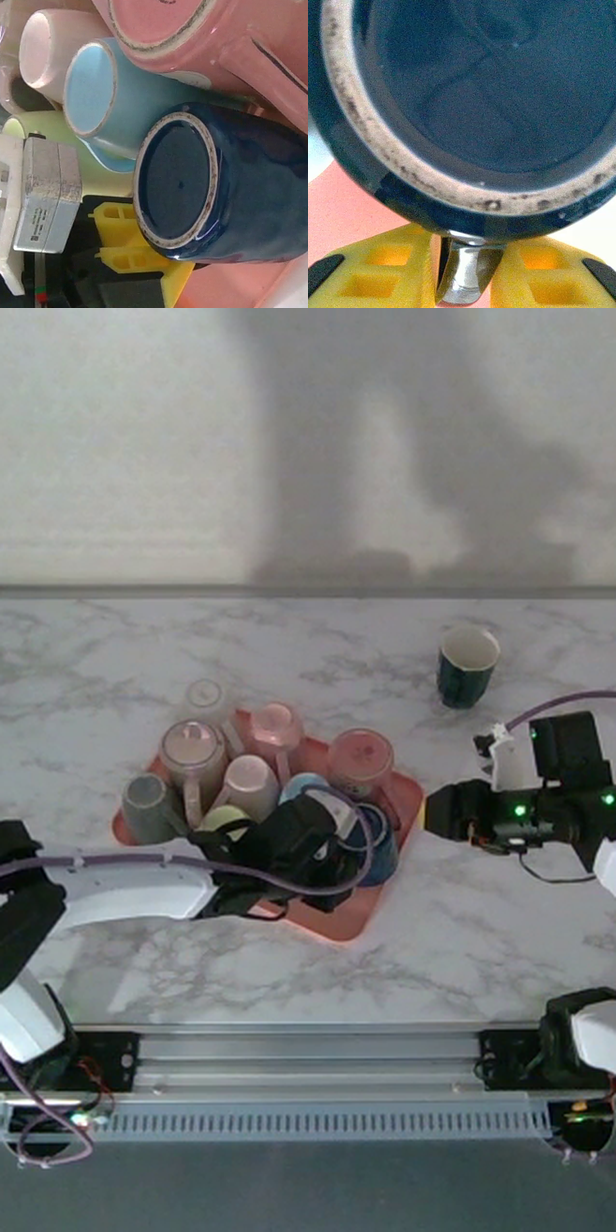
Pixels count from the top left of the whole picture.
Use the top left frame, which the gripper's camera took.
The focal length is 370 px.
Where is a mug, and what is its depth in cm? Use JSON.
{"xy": [242, 192], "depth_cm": 16.8}
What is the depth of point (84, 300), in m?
0.197
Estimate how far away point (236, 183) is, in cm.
16.6
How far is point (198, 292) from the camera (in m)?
0.296
